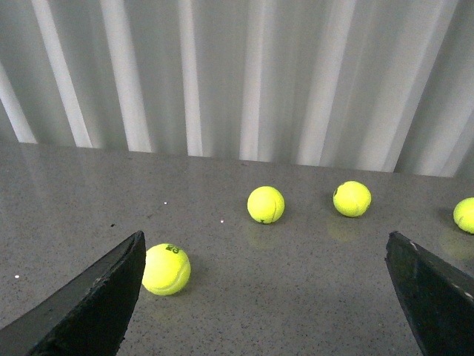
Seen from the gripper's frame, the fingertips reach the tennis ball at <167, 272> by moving 9.7 centimetres to the left, 21.7 centimetres down and 19.0 centimetres forward.
